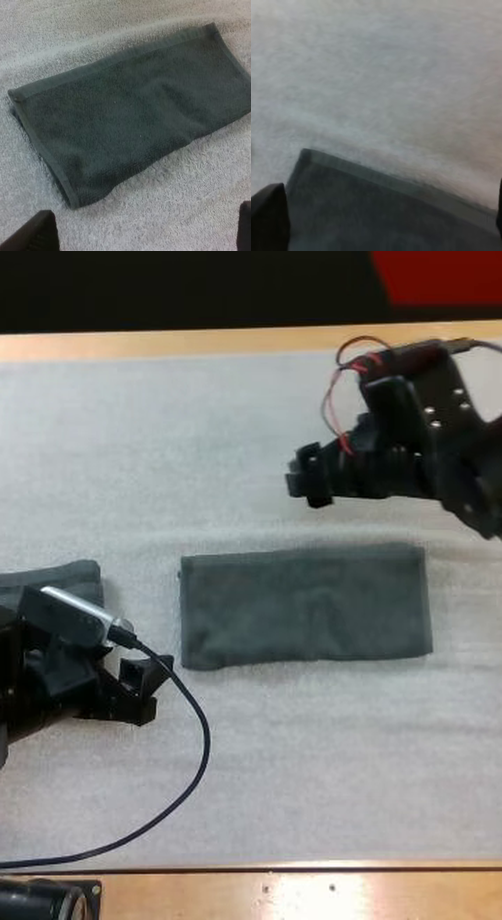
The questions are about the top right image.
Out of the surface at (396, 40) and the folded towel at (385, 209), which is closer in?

The folded towel at (385, 209).

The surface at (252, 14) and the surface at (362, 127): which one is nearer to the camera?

The surface at (362, 127).

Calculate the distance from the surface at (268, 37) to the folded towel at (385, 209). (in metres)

0.304 metres.

